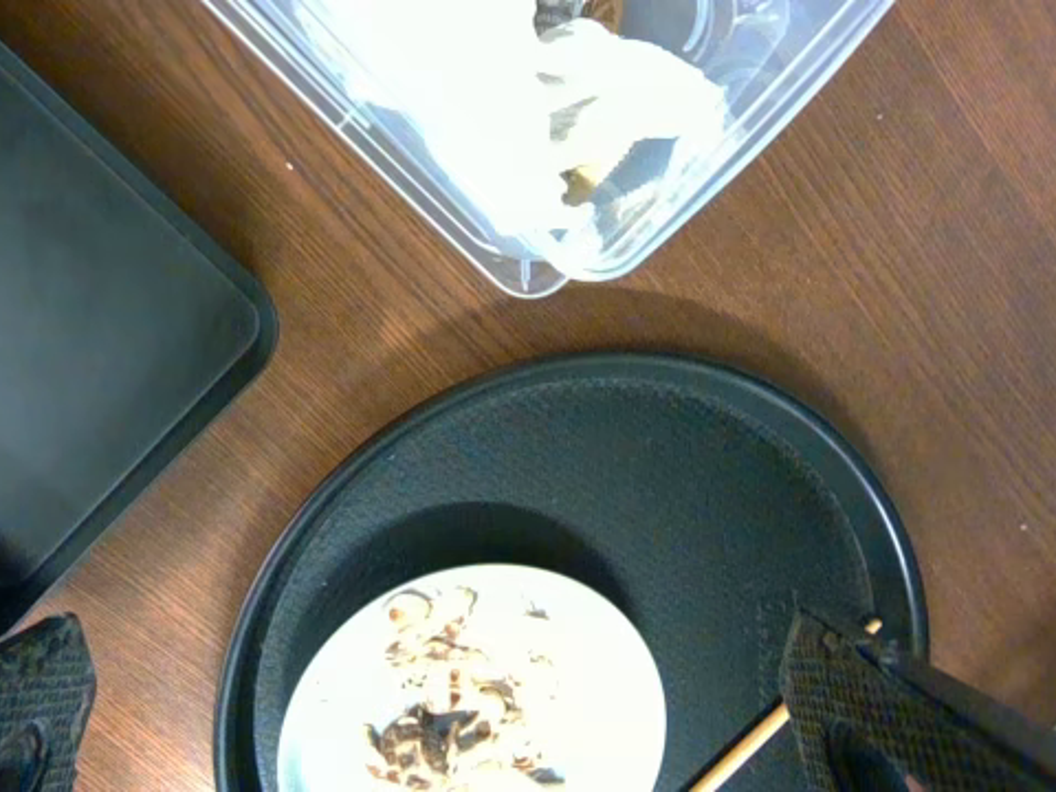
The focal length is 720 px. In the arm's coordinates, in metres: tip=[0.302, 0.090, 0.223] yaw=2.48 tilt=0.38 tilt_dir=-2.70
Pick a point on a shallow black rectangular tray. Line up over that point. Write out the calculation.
Shallow black rectangular tray: at (5, 326)
Going straight down, the gripper lands at: (352, 412)
Gap right in the image: about -0.141 m
Gap up in the image: about 0.039 m
Image right, in the arm's axes = (cos(yaw), sin(yaw)) = (cos(2.48), sin(2.48)) = (-0.789, 0.614)
Image up, in the arm's axes = (-sin(yaw), cos(yaw)) = (-0.614, -0.789)
Move = gap right * image right + gap up * image up = -0.141 * (-0.789, 0.614) + 0.039 * (-0.614, -0.789) = (0.087, -0.117) m
New position = tip + move = (0.302, 0.090) + (0.087, -0.117) = (0.389, -0.027) m
Distance to move = sqrt(0.087^2 + (-0.117)^2) = 0.146 m
Lined up before moving (within 0.02 m)? 0.146 >= 0.02, so no
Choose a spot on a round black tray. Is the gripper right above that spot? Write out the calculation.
Round black tray: at (630, 471)
Going straight down, the gripper lands at: (352, 412)
Gap right in the image: about 0.134 m
Gap up in the image: about -0.032 m
Image right, in the arm's axes = (cos(yaw), sin(yaw)) = (cos(2.48), sin(2.48)) = (-0.789, 0.614)
Image up, in the arm's axes = (-sin(yaw), cos(yaw)) = (-0.614, -0.789)
Move = gap right * image right + gap up * image up = 0.134 * (-0.789, 0.614) + (-0.032) * (-0.614, -0.789) = (-0.086, 0.108) m
New position = tip + move = (0.302, 0.090) + (-0.086, 0.108) = (0.216, 0.198) m
Distance to move = sqrt((-0.086)^2 + 0.108^2) = 0.138 m
Lined up (within 0.02 m)? 0.138 >= 0.02, so no
